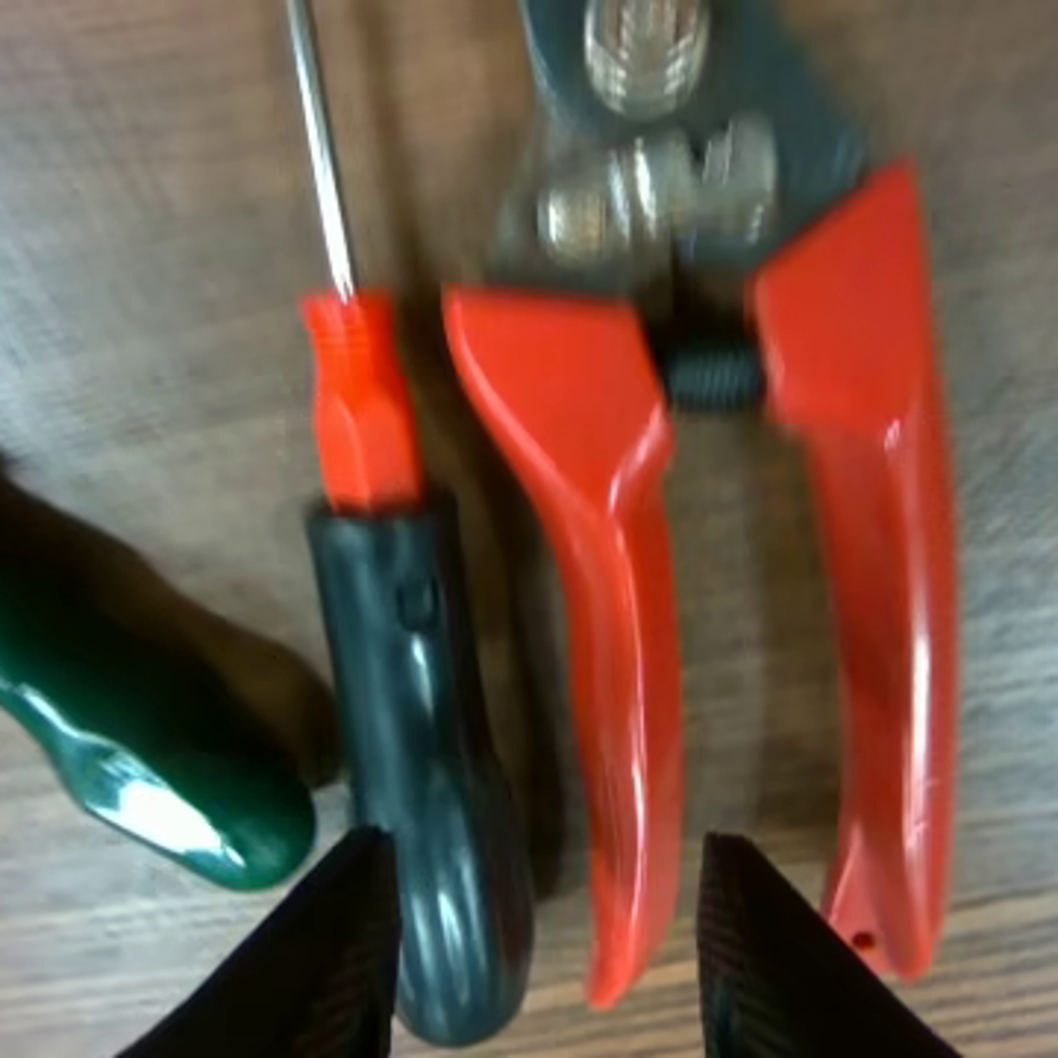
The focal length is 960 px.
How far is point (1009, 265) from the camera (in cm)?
11.0
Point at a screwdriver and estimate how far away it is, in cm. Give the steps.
Pixel: (383, 527)
Edges: (309, 536), (453, 507)
Apparent span = sqrt((453 - 309)^2 + (536 - 507)^2) = 147 px
Actual span: about 1.7 cm
Depth = focal length * actual span / apparent span = 960 * 1.7 / 147 = 11.1 cm
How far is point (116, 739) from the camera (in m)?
0.11
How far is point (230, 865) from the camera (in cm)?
11.8
